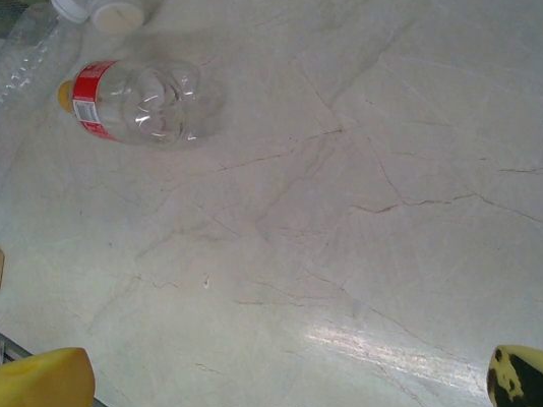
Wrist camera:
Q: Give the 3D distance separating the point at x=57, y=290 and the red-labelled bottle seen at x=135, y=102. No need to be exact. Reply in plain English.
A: Just about 31 cm.
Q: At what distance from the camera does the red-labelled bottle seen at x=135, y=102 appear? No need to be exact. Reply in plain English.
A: Its depth is about 27 cm.
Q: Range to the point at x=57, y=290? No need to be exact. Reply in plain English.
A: 47 cm from the camera.
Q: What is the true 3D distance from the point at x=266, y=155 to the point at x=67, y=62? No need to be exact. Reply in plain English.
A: Looks like 28 cm.
